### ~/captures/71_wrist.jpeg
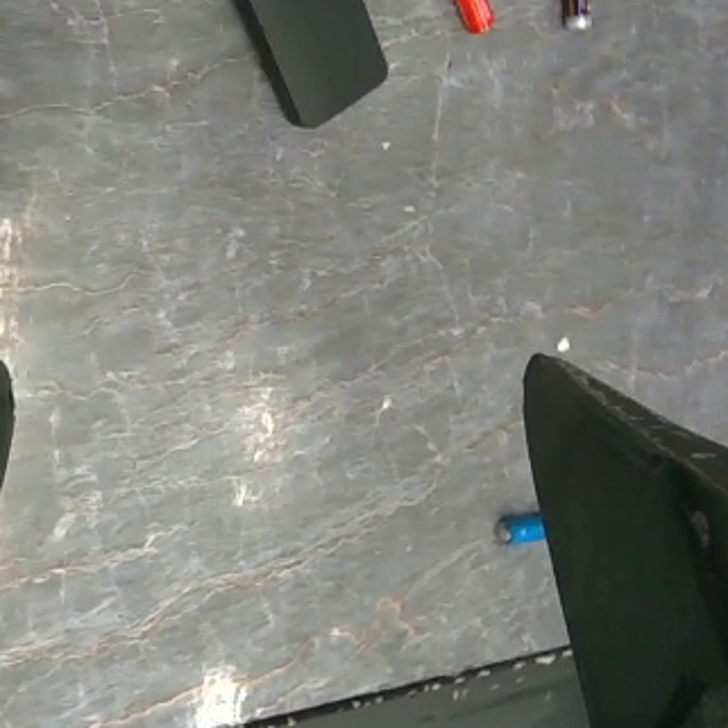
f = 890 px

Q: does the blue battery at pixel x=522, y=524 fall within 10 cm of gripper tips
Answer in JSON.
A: {"value": false}
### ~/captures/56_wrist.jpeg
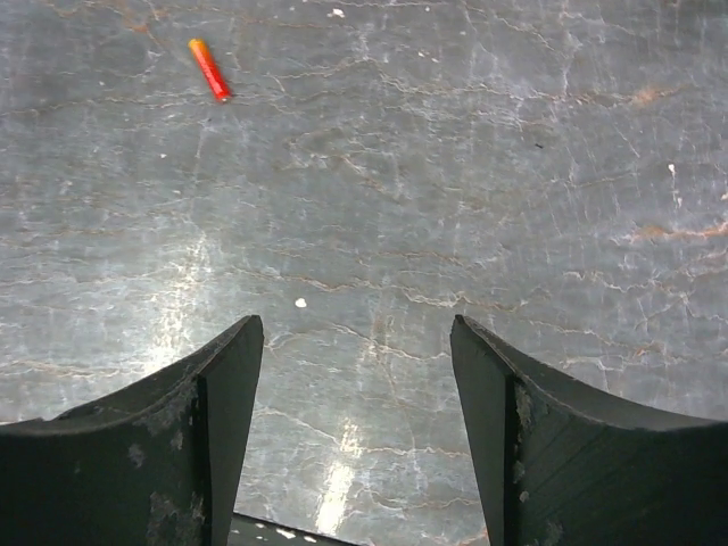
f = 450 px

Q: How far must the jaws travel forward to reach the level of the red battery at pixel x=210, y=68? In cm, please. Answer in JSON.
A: {"value_cm": 21.1}
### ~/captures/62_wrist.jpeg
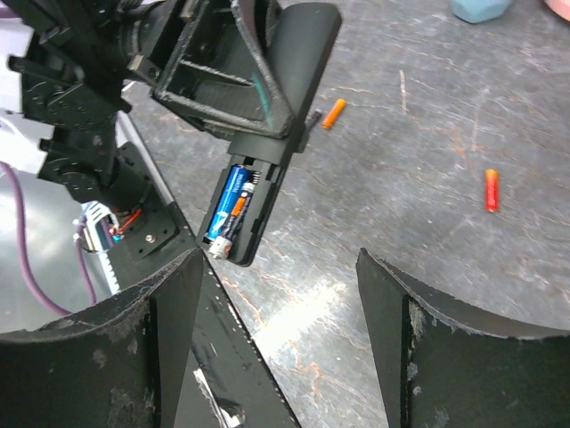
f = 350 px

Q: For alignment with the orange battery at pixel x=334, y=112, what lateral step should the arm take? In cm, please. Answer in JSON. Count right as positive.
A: {"right_cm": 7.0}
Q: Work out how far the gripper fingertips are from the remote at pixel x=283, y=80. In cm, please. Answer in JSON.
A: {"value_cm": 9.7}
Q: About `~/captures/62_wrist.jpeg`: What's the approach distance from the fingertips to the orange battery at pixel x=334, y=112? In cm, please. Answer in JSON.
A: {"value_cm": 29.2}
